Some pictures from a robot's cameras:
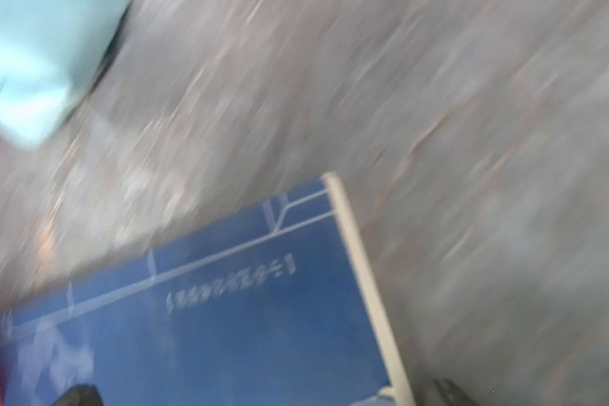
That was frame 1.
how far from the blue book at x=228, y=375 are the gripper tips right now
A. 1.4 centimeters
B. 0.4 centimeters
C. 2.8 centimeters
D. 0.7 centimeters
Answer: C
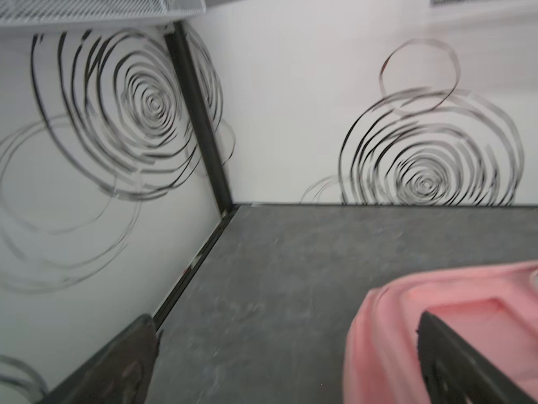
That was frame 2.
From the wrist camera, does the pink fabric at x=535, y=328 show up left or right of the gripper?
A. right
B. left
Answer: A
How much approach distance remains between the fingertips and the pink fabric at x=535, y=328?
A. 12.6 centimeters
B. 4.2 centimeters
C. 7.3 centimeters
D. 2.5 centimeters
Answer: C
